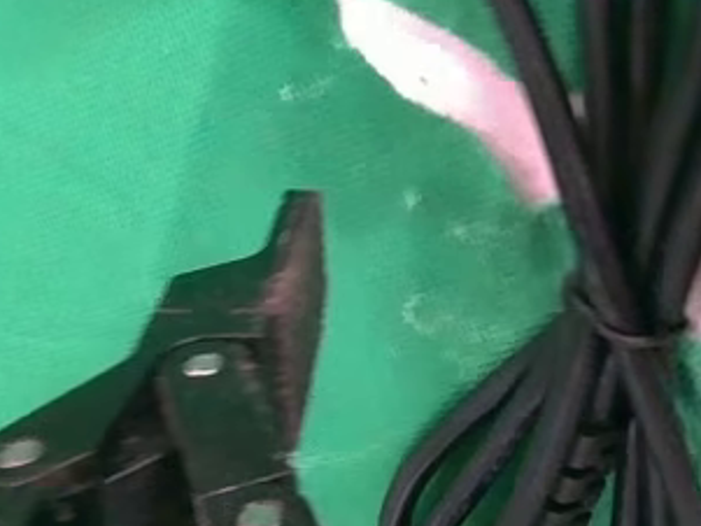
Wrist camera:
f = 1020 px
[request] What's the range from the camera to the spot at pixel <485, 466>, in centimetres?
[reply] Approximately 18.3 centimetres.
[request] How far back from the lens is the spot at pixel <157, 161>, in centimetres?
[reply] Approximately 19.3 centimetres.
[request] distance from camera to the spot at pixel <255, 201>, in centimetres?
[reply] Approximately 18.9 centimetres.
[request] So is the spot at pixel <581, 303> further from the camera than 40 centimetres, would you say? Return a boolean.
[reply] False
